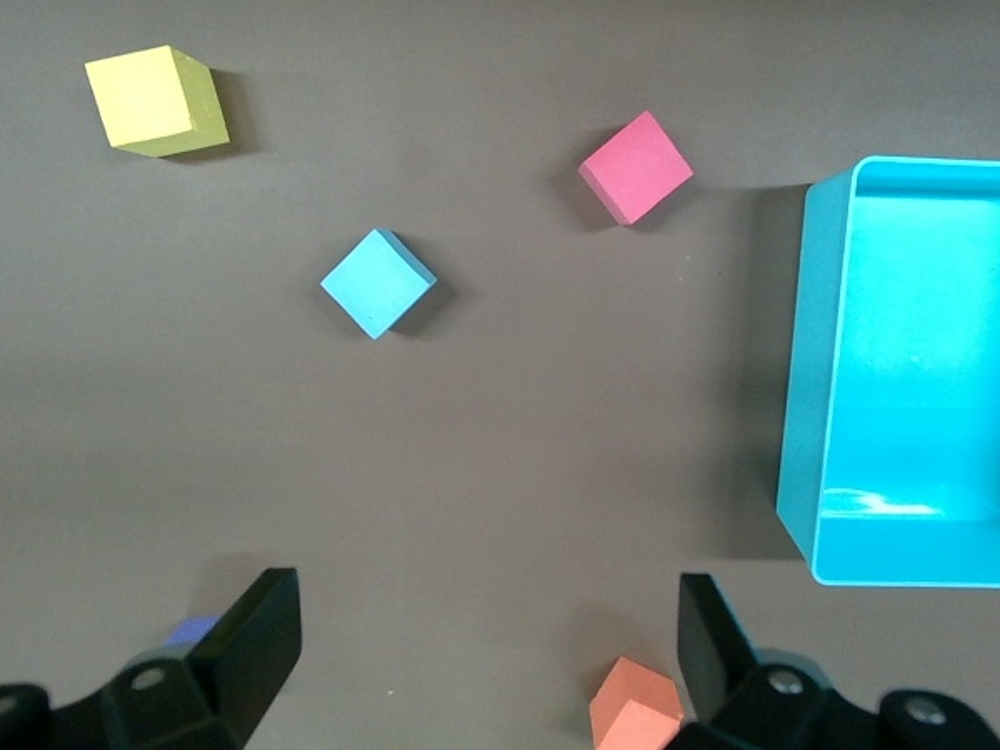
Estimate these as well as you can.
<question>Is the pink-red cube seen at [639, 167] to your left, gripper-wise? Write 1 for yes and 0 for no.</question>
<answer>0</answer>
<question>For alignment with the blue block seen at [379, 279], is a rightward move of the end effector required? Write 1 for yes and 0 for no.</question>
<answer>0</answer>
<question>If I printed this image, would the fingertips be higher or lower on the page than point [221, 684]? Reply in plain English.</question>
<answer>The fingertips are higher in the image.</answer>
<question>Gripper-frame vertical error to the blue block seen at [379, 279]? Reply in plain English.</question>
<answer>For the arm to point straight at the blue block seen at [379, 279], its up/down shift in the gripper's own frame is 7.7 centimetres up.</answer>
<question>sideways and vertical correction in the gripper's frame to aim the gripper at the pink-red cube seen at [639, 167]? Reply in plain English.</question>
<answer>It's 8.9 centimetres right and 15.9 centimetres up in the gripper's frame.</answer>
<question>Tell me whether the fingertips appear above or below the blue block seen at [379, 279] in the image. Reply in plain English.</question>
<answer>The fingertips appear below the blue block seen at [379, 279] in the image.</answer>
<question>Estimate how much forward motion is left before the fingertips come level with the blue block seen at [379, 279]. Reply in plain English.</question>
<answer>About 34.3 centimetres along the axis.</answer>
